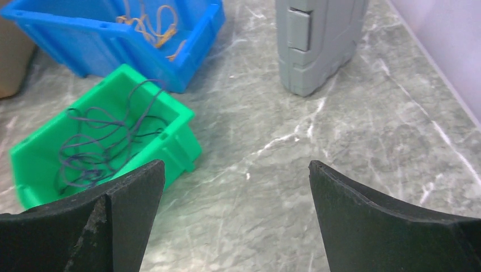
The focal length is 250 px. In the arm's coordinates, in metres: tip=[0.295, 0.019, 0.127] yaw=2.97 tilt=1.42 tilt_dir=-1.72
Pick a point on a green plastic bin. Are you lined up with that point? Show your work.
Green plastic bin: at (172, 147)
Spot straight below the gripper: (255, 214)
Gap right in the picture ≈ -0.070 m
Gap up in the picture ≈ 0.049 m
Picture right, in the arm's axes = (cos(yaw), sin(yaw)) = (cos(2.97), sin(2.97)) = (-0.985, 0.171)
Picture up, in the arm's axes = (-sin(yaw), cos(yaw)) = (-0.171, -0.985)
Move = gap right × picture right + gap up × picture up = -0.070 × (-0.985, 0.171) + 0.049 × (-0.171, -0.985) = (0.061, -0.060) m
New position = tip + move = (0.295, 0.019) + (0.061, -0.060) = (0.356, -0.041) m
Distance to move = √(0.061² + (-0.060)²) = 0.086 m
Lined up (within 0.02 m)? 0.086 ≥ 0.02, so no
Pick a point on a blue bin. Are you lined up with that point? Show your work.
Blue bin: at (91, 43)
Spot straight below the gripper: (255, 214)
Gap right in the picture ≈ -0.194 m
Gap up in the picture ≈ 0.193 m
Picture right, in the arm's axes = (cos(yaw), sin(yaw)) = (cos(2.97), sin(2.97)) = (-0.985, 0.171)
Picture up, in the arm's axes = (-sin(yaw), cos(yaw)) = (-0.171, -0.985)
Move = gap right × picture right + gap up × picture up = -0.194 × (-0.985, 0.171) + 0.193 × (-0.171, -0.985) = (0.158, -0.223) m
New position = tip + move = (0.295, 0.019) + (0.158, -0.223) = (0.453, -0.204) m
Distance to move = √(0.158² + (-0.223)²) = 0.273 m
Lined up (within 0.02 m)? 0.273 ≥ 0.02, so no
